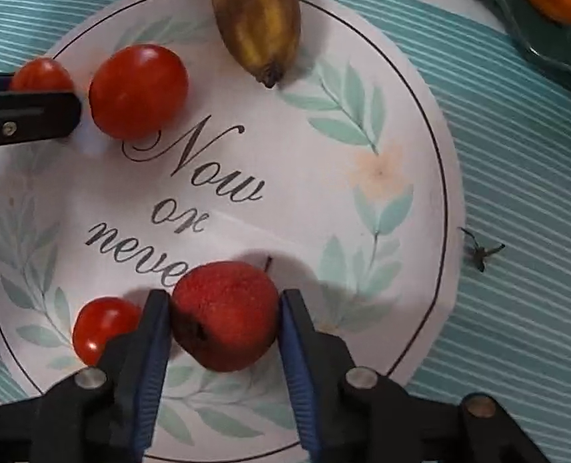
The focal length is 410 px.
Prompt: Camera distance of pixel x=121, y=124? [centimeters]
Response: Approximately 12.7cm.

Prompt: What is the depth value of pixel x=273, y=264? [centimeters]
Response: Close to 13.7cm.

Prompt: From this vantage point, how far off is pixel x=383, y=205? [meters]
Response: It's roughly 0.136m from the lens.

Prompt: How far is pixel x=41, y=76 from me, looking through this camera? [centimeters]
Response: Looks like 12.6cm.

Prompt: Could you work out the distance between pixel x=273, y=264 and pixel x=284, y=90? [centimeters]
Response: That's roughly 6.3cm.

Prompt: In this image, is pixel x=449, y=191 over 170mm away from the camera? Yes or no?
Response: no

